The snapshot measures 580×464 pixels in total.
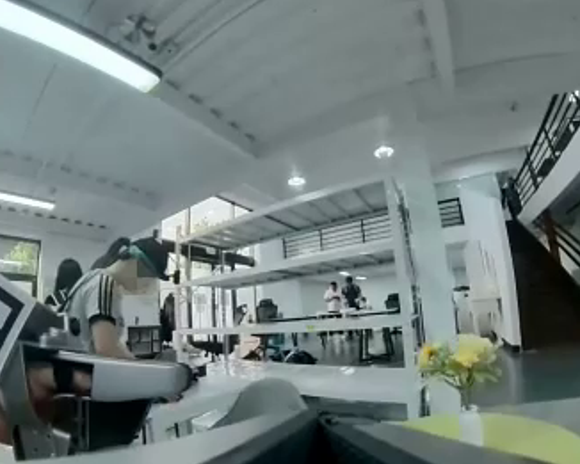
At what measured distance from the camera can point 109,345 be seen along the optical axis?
963mm

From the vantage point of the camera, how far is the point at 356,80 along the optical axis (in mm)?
2132

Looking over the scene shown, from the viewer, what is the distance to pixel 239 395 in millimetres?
1138

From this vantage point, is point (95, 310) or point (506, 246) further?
point (506, 246)

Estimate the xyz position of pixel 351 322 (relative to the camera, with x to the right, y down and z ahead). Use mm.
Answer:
(353, 522, 1454)

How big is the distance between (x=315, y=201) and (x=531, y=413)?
220.0 centimetres

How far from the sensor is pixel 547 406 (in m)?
1.11

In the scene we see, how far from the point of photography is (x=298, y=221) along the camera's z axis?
7.489ft

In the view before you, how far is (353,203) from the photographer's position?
1.98 m

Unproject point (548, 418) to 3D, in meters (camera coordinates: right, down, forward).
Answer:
(1.796, 1.234, 1.064)

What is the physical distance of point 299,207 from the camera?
196.7 centimetres

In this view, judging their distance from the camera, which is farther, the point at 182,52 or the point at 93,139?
the point at 93,139

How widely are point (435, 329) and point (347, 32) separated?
2154 millimetres

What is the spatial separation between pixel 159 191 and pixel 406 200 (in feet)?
11.04

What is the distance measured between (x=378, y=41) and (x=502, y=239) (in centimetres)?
292.6

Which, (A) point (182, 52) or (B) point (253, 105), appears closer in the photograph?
(A) point (182, 52)

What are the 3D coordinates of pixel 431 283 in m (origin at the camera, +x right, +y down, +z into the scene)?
(0.967, 0.334, 1.650)

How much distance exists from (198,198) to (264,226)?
5.196 ft

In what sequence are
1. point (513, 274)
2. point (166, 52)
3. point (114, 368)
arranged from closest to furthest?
point (114, 368), point (166, 52), point (513, 274)

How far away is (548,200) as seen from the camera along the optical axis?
368.7 centimetres

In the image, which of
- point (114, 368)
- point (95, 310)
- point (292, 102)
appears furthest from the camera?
point (292, 102)

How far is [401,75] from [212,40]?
4.878 feet

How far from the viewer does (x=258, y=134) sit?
9.215 ft
